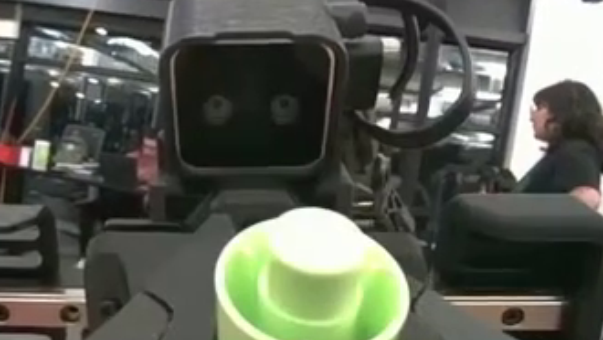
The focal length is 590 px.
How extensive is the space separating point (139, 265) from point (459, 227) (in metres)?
0.089

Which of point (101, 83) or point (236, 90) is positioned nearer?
point (236, 90)

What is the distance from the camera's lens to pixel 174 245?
143 millimetres

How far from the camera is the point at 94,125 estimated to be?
473.7 centimetres

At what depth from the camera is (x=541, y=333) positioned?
0.176 m

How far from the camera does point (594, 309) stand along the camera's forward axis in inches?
6.73

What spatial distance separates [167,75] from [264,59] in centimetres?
2.6

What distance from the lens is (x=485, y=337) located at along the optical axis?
0.068 m

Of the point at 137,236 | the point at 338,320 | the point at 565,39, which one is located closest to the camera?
the point at 338,320

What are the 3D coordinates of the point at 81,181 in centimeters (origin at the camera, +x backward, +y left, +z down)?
(-419.5, 162.7, 9.0)

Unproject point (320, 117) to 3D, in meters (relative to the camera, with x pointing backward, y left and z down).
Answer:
(-0.167, -0.005, -0.015)

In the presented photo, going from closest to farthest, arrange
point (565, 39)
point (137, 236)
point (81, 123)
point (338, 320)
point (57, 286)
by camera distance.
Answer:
1. point (338, 320)
2. point (137, 236)
3. point (57, 286)
4. point (565, 39)
5. point (81, 123)

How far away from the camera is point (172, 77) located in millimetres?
154

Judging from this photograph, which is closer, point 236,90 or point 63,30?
point 236,90

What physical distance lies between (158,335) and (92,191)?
441.8 cm

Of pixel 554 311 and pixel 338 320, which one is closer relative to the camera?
pixel 338 320

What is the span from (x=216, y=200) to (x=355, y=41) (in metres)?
0.064

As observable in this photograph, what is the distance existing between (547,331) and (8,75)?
5303mm

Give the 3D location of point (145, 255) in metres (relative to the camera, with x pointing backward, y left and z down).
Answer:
(-0.140, 0.038, 0.021)

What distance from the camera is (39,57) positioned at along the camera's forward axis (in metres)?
4.761

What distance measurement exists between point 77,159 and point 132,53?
1057 mm

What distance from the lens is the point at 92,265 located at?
141mm

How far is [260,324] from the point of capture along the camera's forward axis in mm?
64
